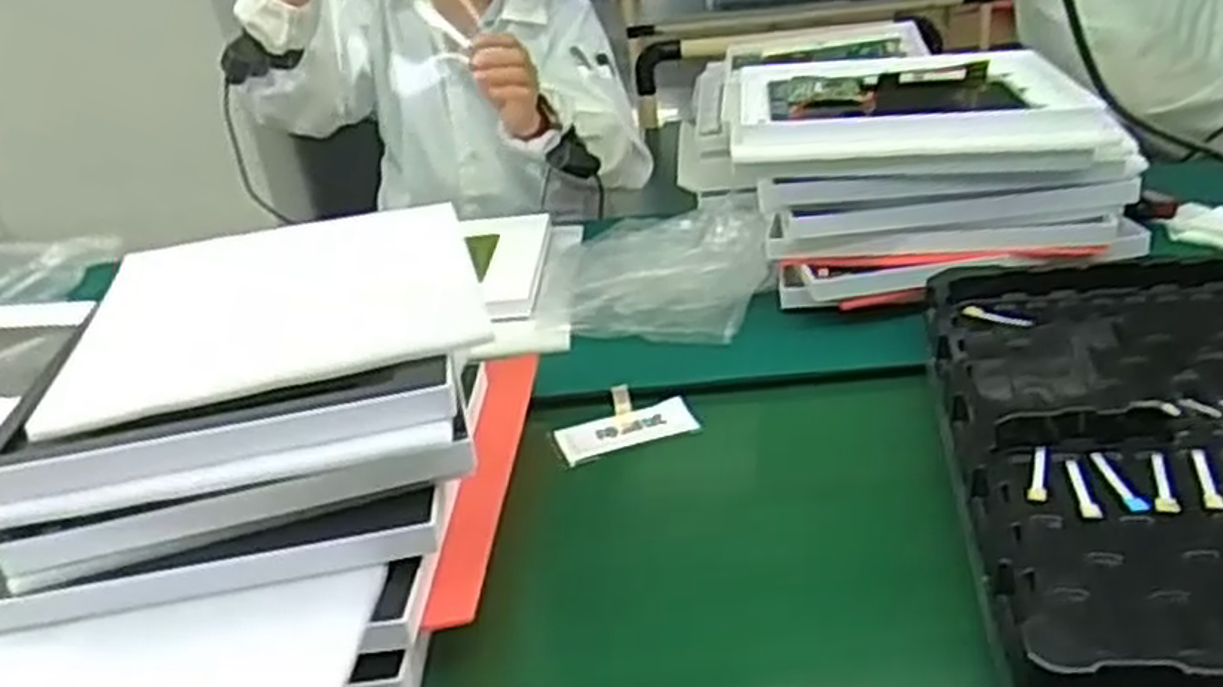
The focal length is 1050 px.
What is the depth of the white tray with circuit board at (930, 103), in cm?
101.0
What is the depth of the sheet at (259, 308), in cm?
70.4
